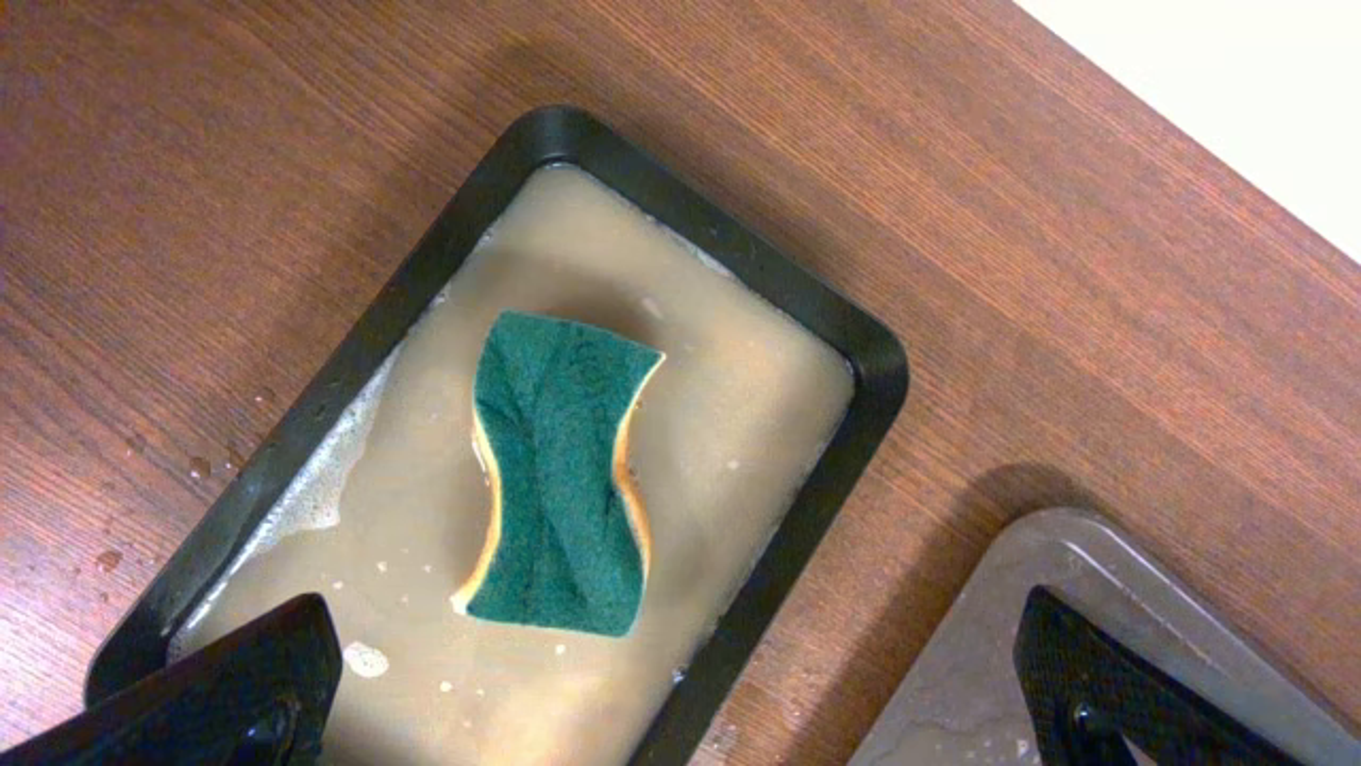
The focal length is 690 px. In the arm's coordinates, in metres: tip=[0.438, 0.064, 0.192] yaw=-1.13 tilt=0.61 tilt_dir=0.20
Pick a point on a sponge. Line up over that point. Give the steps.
Sponge: pixel (560, 575)
Where the gripper would land: (605, 534)
Offset right in the image ≈ -0.016 m
Offset up in the image ≈ -0.015 m
Image right, in the arm's axes = (cos(yaw), sin(yaw)) = (cos(-1.13), sin(-1.13)) = (0.427, -0.904)
Image up, in the arm's axes = (-sin(yaw), cos(yaw)) = (0.904, 0.427)
Move = offset right · image right + offset up · image up = -0.016 · (0.427, -0.904) + (-0.015) · (0.904, 0.427) = (-0.020, 0.008) m
Goal = tip + move = (0.438, 0.064) + (-0.020, 0.008) = (0.418, 0.072) m
Length of the move = √((-0.020)² + 0.008²) = 0.022 m
Lined up to begin with (within 0.02 m)? 0.022 ≥ 0.02, so no
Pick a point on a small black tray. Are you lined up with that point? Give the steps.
Small black tray: pixel (556, 135)
Where the gripper would land: (605, 534)
Offset right in the image ≈ -0.024 m
Offset up in the image ≈ 0.158 m
Image right, in the arm's axes = (cos(yaw), sin(yaw)) = (cos(-1.13), sin(-1.13)) = (0.427, -0.904)
Image up, in the arm's axes = (-sin(yaw), cos(yaw)) = (0.904, 0.427)
Move = offset right · image right + offset up · image up = -0.024 · (0.427, -0.904) + 0.158 · (0.904, 0.427) = (0.133, 0.089) m
Goal = tip + move = (0.438, 0.064) + (0.133, 0.089) = (0.571, 0.153) m
Length of the move = √(0.133² + 0.089²) = 0.160 m
Lined up (within 0.02 m)? 0.160 ≥ 0.02, so no
